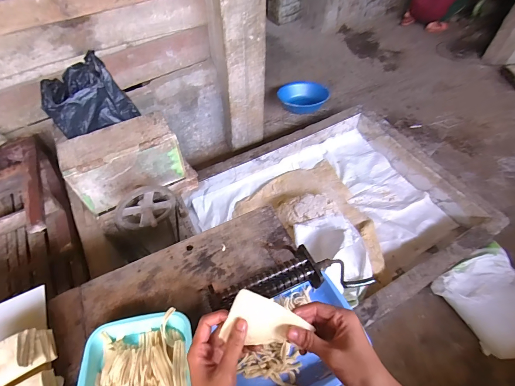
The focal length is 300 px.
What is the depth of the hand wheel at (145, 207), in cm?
100.8
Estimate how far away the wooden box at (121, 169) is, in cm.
102.7
